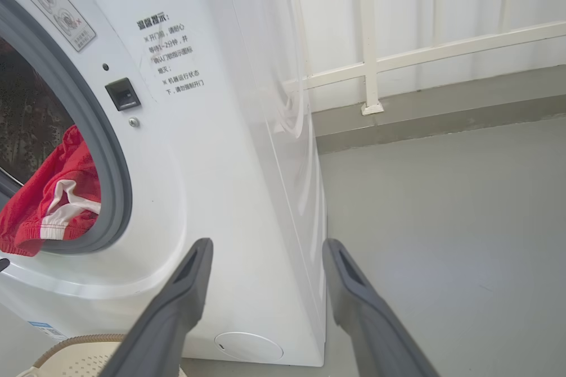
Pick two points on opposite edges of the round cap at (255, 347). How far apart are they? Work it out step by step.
Real size ≈ 9.8 cm
Endpoints: (215, 344), (282, 350)
Size in pixels = √((282 − 215)² + (350 − 344)²) = 67 px
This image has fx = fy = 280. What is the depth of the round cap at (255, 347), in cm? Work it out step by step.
Distance = focal length × real size / size in pixels = 280 × 9.8 / 67 = 41.0 cm
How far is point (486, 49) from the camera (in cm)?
71.5
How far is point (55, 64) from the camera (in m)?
0.199
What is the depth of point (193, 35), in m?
0.153
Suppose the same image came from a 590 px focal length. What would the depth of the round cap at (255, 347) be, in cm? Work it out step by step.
Distance = focal length × real size / size in pixels = 590 × 9.8 / 67 = 86.3 cm
